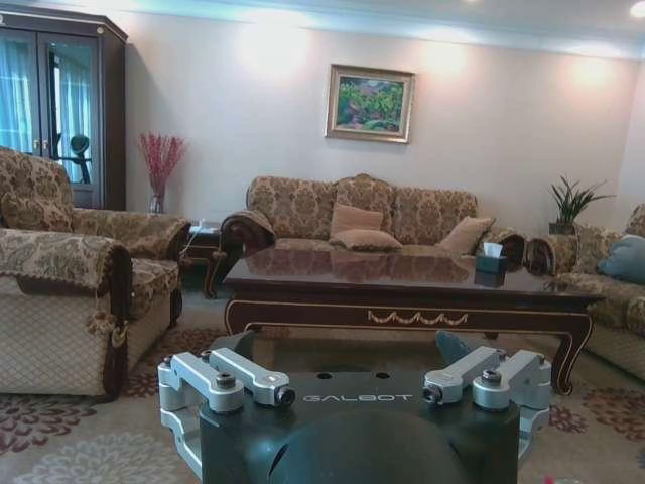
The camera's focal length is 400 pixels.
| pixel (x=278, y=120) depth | 376.0 centimetres |
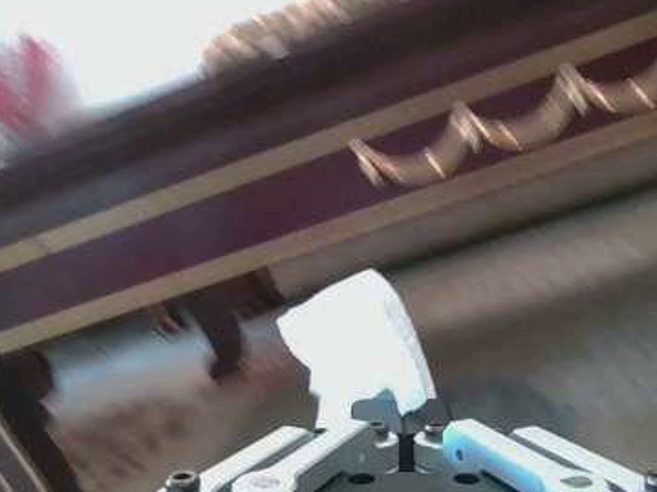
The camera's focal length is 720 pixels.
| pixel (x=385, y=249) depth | 209.2 centimetres |
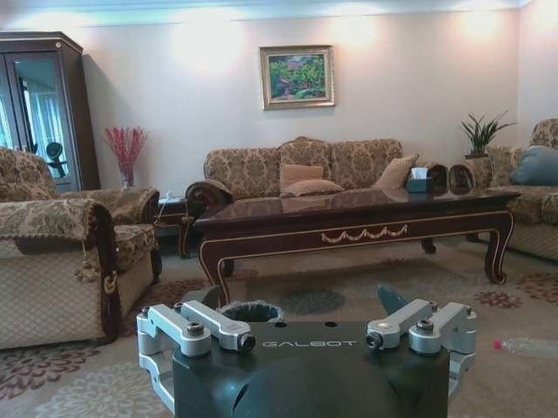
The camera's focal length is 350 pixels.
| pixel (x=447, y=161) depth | 401.2 centimetres |
